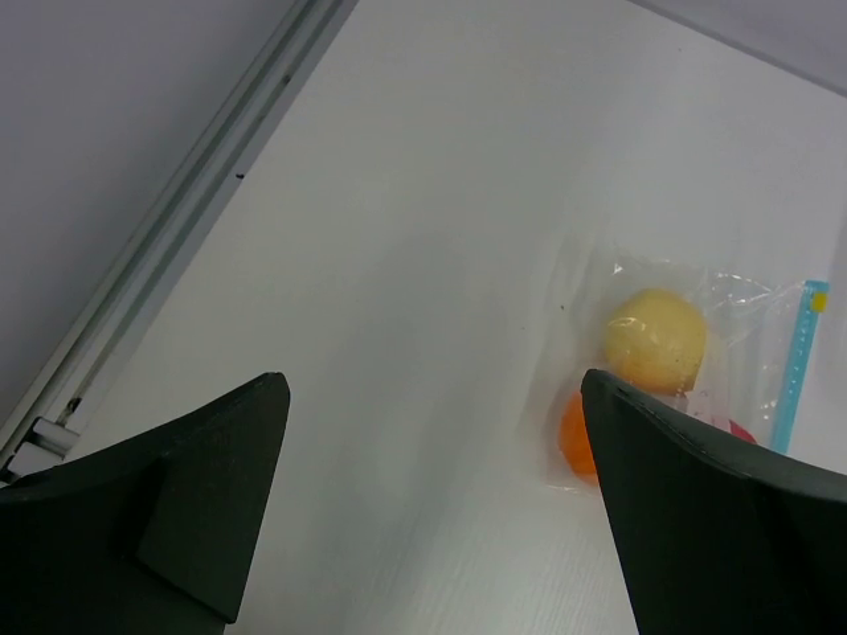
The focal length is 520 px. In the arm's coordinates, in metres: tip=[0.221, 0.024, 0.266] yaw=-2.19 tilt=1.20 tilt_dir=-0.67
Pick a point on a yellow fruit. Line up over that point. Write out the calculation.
Yellow fruit: pixel (657, 330)
Where the gripper would land: (388, 451)
Gap right in the picture ≈ 0.187 m
Gap up in the picture ≈ 0.082 m
Picture right, in the arm's axes = (cos(yaw), sin(yaw)) = (cos(-2.19), sin(-2.19)) = (-0.580, -0.814)
Picture up, in the arm's axes = (-sin(yaw), cos(yaw)) = (0.814, -0.580)
Move = gap right × picture right + gap up × picture up = 0.187 × (-0.580, -0.814) + 0.082 × (0.814, -0.580) = (-0.042, -0.200) m
Target = tip + move = (0.221, 0.024) + (-0.042, -0.200) = (0.179, -0.176) m
Distance to move = √((-0.042)² + (-0.200)²) = 0.204 m
Lined up before moving (within 0.02 m)? 0.204 ≥ 0.02, so no
